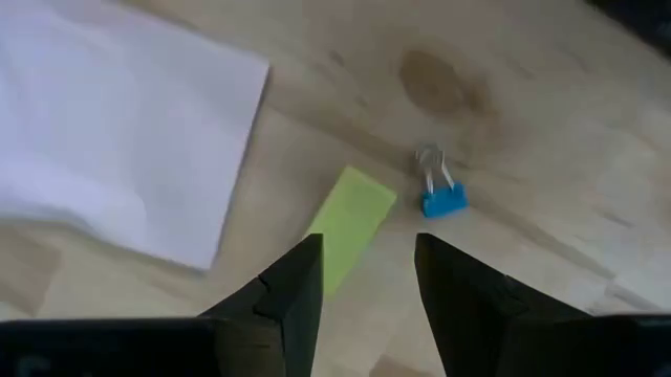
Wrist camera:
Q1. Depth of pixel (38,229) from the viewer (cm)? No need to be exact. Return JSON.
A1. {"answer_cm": 12}

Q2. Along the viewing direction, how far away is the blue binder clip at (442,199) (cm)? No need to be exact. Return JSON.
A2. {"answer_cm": 12}

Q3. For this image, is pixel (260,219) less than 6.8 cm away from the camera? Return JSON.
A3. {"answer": false}

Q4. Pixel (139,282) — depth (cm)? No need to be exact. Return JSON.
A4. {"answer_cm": 13}

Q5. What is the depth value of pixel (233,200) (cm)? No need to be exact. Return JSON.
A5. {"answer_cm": 12}

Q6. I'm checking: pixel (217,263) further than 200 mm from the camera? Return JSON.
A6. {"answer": false}

